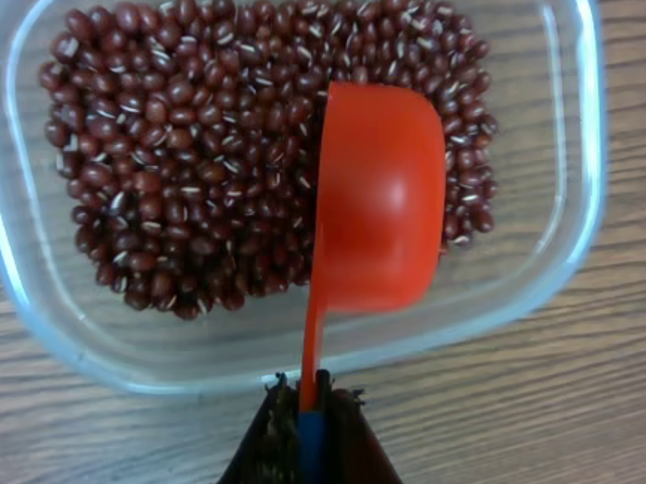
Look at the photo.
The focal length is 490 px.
1. The point at column 498, row 27: how much farther than the point at column 207, row 287?
(a) 2.9 centimeters
(b) 5.0 centimeters
b
2. Between the point at column 597, row 390 and the point at column 93, row 395, which is at greater depth?
(a) the point at column 93, row 395
(b) the point at column 597, row 390
b
3. Looking at this photo, what's the depth of the point at column 72, row 94?
(a) 14.0 centimeters
(b) 20.8 centimeters
(c) 30.9 centimeters
a
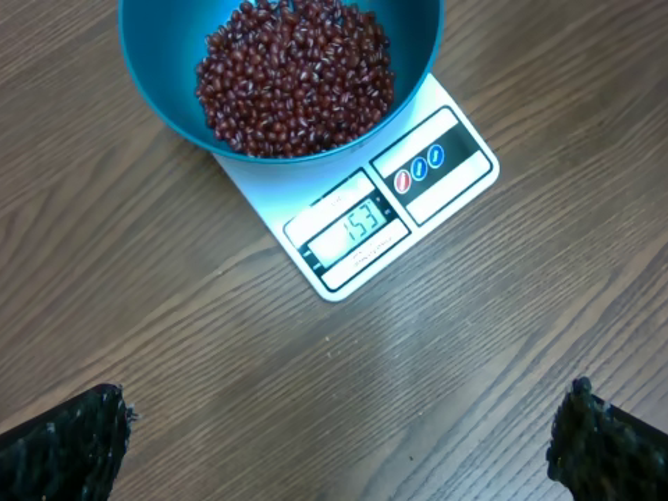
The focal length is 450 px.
4. Between the point at column 192, row 130 and the point at column 316, row 384, which is at greater depth?
(a) the point at column 316, row 384
(b) the point at column 192, row 130
a
5. Looking at this photo, what's the depth of the point at column 128, row 117?
(a) 33.6 centimeters
(b) 48.4 centimeters
(c) 23.3 centimeters
a
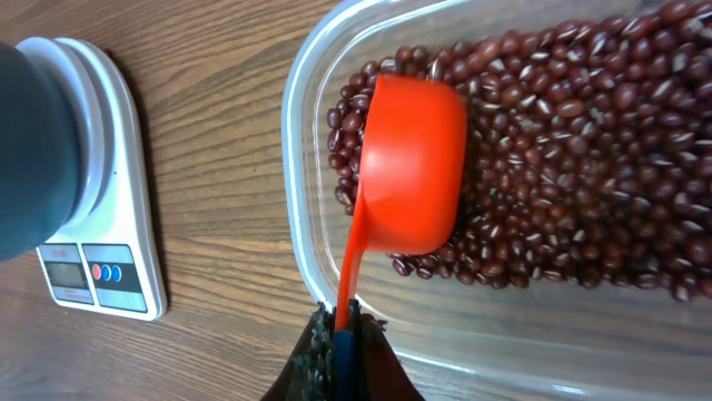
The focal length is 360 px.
6. Between the point at column 567, row 227 and the point at column 122, row 139, which is at greater depth?
(a) the point at column 567, row 227
(b) the point at column 122, row 139
b
7. Looking at this photo, what's the depth of the point at column 543, row 223?
(a) 13.4 centimeters
(b) 28.1 centimeters
a
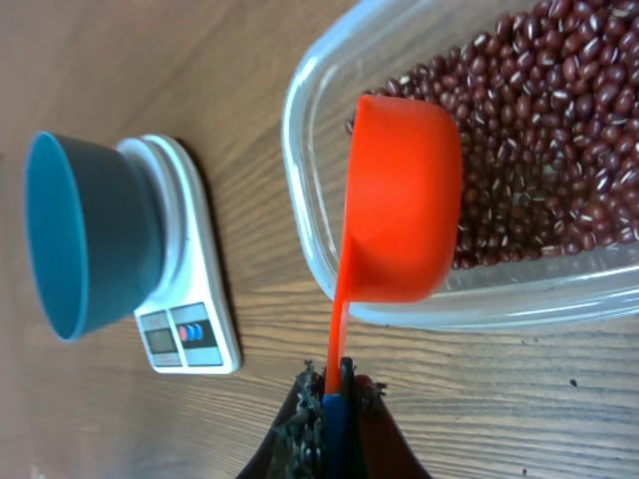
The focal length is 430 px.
8. Between the point at column 96, row 443 and the point at column 116, row 127, which is at greater depth?
(a) the point at column 116, row 127
(b) the point at column 96, row 443
b
9. Looking at this photo, what's the depth of the point at column 523, row 185?
(a) 42.3 centimeters
(b) 26.6 centimeters
(c) 10.5 centimeters
(d) 16.8 centimeters
d
